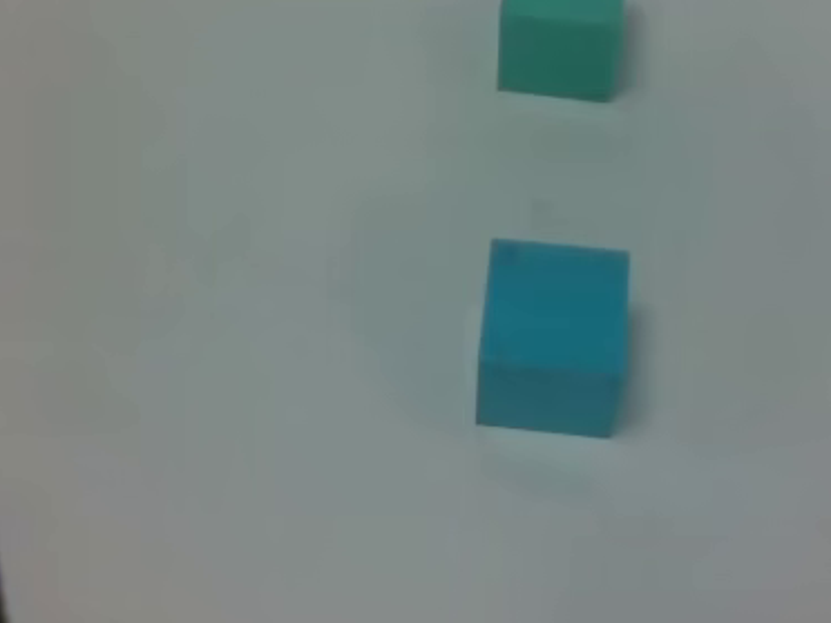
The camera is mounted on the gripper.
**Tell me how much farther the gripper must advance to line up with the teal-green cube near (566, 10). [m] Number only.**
0.35

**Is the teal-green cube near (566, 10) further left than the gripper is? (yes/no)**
No

